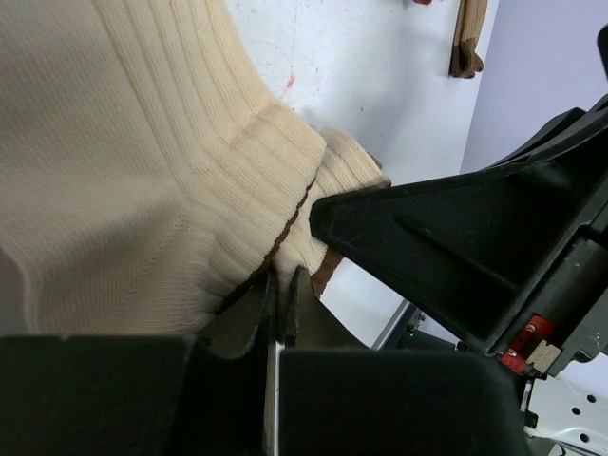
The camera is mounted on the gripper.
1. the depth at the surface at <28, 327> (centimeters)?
7.4 cm
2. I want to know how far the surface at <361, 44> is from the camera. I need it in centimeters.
18.1 cm
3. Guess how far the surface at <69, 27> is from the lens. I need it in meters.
0.066 m
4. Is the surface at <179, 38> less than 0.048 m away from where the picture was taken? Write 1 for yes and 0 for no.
0
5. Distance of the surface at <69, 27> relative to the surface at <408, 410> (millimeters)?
80 mm
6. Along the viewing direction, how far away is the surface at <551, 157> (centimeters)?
11.8 cm
